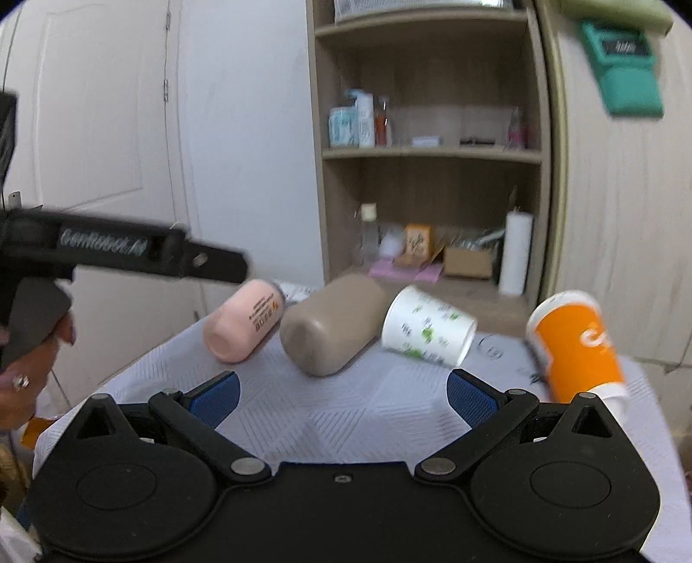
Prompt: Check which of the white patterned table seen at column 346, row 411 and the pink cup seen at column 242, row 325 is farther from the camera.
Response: pink cup

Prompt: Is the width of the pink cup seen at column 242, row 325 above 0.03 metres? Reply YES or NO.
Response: YES

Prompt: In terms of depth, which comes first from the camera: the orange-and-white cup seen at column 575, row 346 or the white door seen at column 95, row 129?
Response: orange-and-white cup

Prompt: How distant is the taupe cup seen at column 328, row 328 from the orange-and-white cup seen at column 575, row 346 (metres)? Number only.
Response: 0.223

